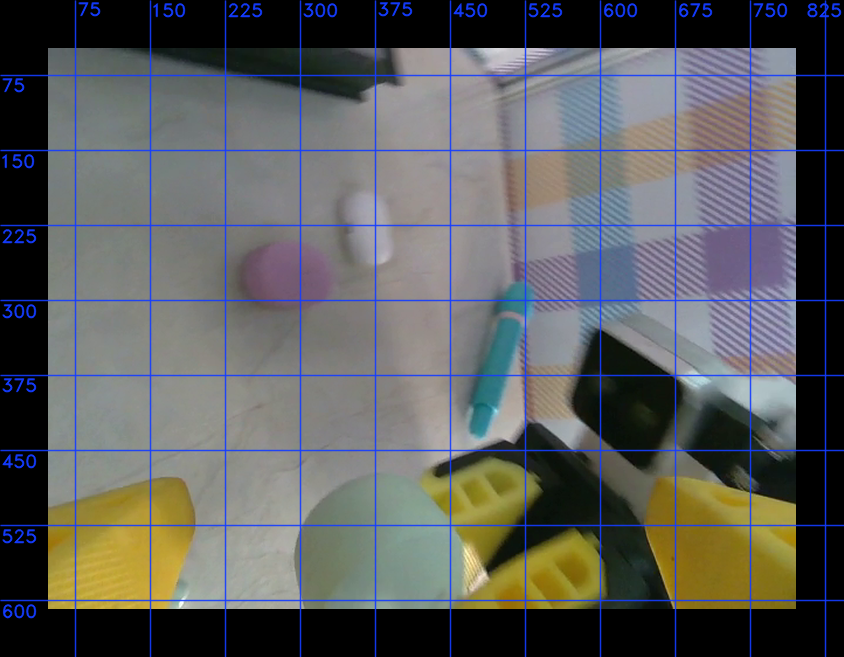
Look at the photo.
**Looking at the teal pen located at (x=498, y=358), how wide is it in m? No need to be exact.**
0.04 meters

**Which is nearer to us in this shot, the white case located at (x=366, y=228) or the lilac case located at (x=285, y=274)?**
the lilac case

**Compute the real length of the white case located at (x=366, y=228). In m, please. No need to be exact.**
0.06 meters

